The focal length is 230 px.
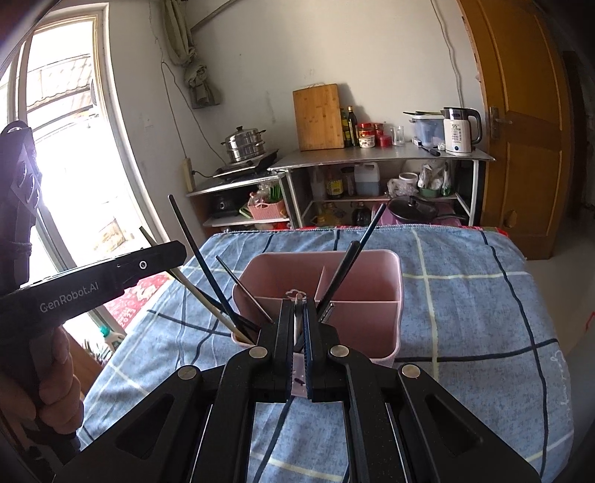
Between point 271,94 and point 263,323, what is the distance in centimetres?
161.8

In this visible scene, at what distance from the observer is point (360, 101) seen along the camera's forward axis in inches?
47.33

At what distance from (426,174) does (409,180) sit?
117 mm

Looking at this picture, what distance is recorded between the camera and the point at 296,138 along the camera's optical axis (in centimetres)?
148.4

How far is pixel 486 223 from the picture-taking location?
3.342 ft

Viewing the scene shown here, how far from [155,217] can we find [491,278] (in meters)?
1.584

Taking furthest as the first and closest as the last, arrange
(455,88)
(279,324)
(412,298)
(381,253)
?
(455,88) → (412,298) → (381,253) → (279,324)

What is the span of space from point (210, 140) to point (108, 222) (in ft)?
9.658

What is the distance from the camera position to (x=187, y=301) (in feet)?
1.379

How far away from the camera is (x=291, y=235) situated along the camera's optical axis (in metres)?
0.542

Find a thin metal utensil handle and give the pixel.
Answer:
[297, 319]

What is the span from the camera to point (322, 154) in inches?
49.84

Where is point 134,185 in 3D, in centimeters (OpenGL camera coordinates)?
(-99.2, 39.4, -111.1)

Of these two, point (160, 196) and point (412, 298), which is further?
point (160, 196)

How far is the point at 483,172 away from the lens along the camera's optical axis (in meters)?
0.894

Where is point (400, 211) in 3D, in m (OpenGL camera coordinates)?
(0.571, 0.206, -1.154)

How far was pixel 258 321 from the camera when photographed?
0.222 metres

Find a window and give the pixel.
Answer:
[70,156]

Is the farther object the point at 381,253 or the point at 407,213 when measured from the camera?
the point at 407,213
